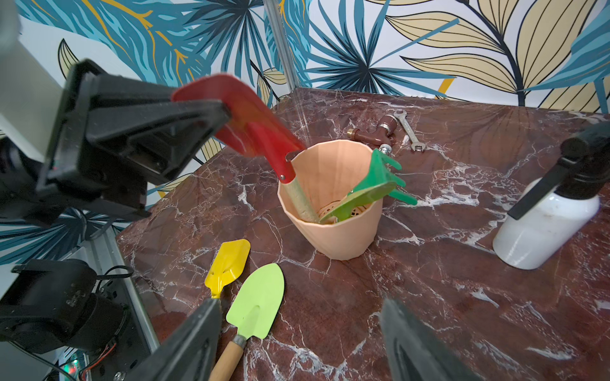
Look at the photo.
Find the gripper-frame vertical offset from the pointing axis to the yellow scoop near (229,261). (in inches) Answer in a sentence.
The TCP, moving up or down in the tool frame to center on the yellow scoop near (229,261), needs to go 6.9 in down.

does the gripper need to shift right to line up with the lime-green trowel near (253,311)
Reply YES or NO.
NO

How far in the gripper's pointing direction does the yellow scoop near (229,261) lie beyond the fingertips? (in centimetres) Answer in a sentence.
The remaining forward travel before the fingers are even with the yellow scoop near (229,261) is 20.5 cm.

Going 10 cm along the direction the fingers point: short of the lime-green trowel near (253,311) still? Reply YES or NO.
YES

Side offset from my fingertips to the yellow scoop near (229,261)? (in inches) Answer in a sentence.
The left/right displacement of the yellow scoop near (229,261) relative to the tool tip is 4.7 in left.

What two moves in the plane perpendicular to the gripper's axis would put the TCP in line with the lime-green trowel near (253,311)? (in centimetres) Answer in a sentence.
The in-plane displacement from the gripper axis to the lime-green trowel near (253,311) amounts to 7.0 cm left and 20.1 cm down.

